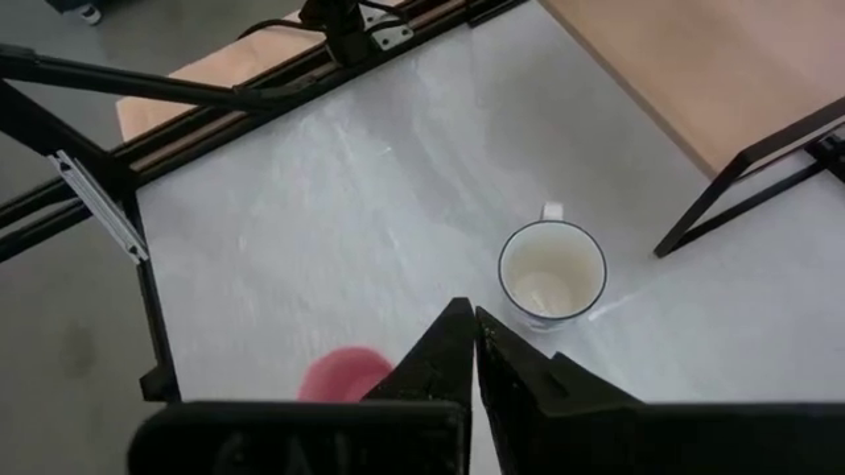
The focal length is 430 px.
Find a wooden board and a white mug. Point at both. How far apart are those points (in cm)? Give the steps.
Wooden board: pixel (729, 65), depth: about 33.9 cm
White mug: pixel (552, 265), depth: about 34.7 cm
Difference across the image: about 21.3 cm
Depth difference = 34.7 - 33.9 = 0.8 cm
Distance = sqrt(difference across the image^2 + depth difference^2) = sqrt(21.3^2 + 0.8^2) = 21.3 cm
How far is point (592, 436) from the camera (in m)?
0.04
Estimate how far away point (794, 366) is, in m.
0.38
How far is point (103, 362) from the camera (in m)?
1.41
